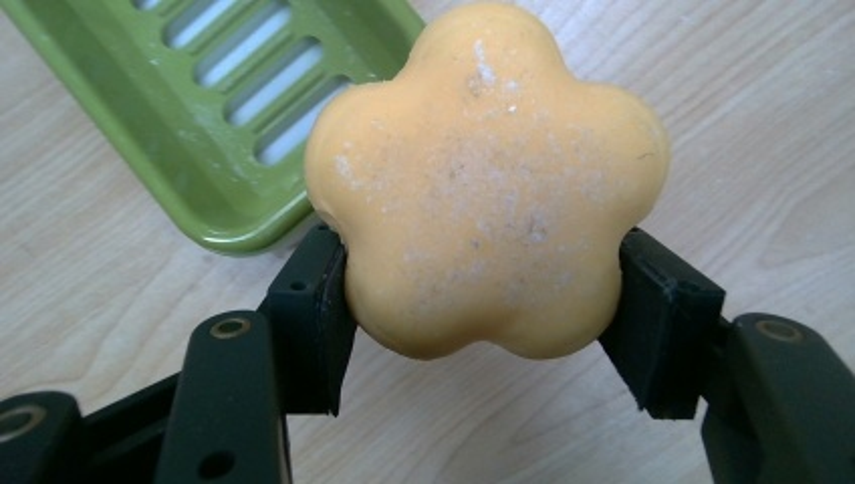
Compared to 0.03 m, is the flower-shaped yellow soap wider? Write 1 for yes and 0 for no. 1
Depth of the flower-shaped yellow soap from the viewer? 0.075 m
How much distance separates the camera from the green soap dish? 0.153 m
